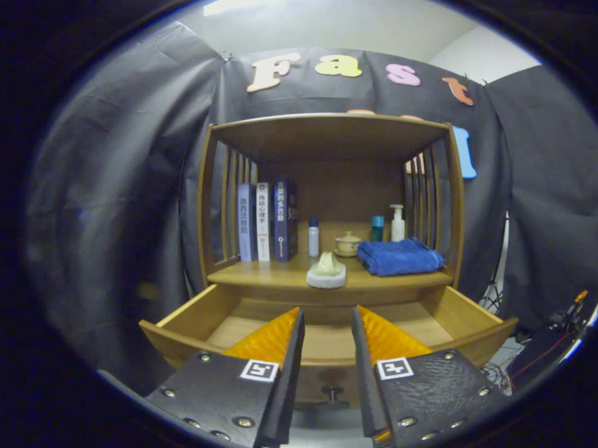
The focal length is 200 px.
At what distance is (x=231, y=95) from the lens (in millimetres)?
835

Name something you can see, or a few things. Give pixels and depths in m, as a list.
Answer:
- folded blue towel (400, 256): 0.399 m
- countertop (263, 274): 0.459 m
- lidded pot (348, 243): 0.604 m
- teal-capped bottle (377, 228): 0.612 m
- small white bottle (314, 236): 0.644 m

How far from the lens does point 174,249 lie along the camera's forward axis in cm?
73.4

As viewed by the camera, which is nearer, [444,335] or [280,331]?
[280,331]

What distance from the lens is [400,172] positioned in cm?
68.2

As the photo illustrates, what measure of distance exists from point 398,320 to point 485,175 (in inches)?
36.31

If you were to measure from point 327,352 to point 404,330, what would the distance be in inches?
7.04

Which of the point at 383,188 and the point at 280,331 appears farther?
the point at 383,188

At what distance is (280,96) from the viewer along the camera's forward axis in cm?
83.5

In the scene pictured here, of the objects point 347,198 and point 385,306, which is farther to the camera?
point 347,198

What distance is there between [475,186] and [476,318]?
0.815 m

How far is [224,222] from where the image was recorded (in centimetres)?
51.6

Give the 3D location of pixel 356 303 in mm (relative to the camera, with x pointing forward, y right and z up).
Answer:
(482, 146, -239)

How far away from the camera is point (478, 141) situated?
66.7cm

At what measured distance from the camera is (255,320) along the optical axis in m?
0.433

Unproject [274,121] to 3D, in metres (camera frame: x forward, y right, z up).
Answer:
(0.408, -0.065, 0.268)

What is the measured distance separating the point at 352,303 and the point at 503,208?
99.9 cm

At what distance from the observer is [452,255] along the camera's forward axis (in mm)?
340
